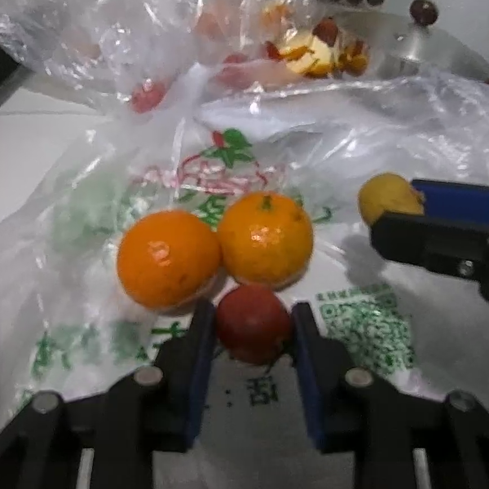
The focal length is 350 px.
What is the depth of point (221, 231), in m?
0.147
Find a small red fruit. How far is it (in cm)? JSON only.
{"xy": [253, 330], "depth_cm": 10.8}
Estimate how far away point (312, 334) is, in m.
0.099
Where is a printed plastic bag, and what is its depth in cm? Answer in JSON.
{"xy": [230, 178], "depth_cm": 18.3}
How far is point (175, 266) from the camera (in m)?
0.130
